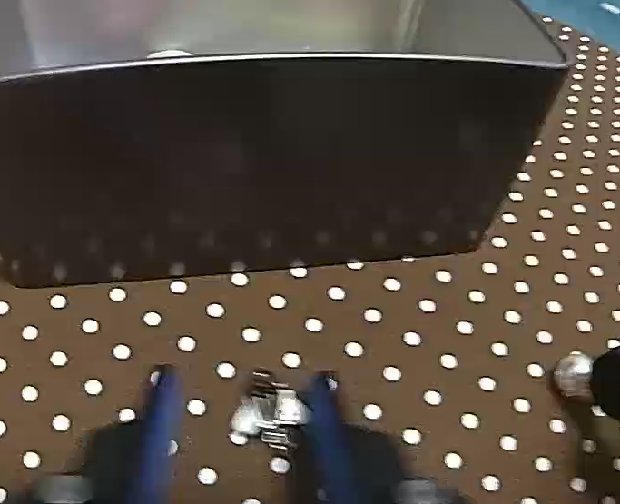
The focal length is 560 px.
- 3D distance between the dark metal tin at [242, 155] and the point at [258, 502]: 3.0 inches
